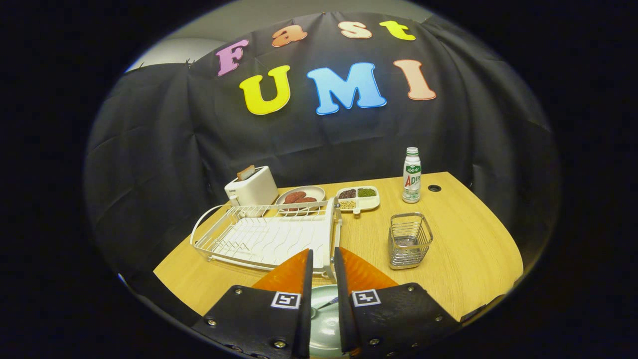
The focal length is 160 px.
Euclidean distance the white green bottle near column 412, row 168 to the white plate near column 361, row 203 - 21 cm
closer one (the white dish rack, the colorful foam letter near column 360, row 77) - the white dish rack
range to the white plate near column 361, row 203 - 52 cm
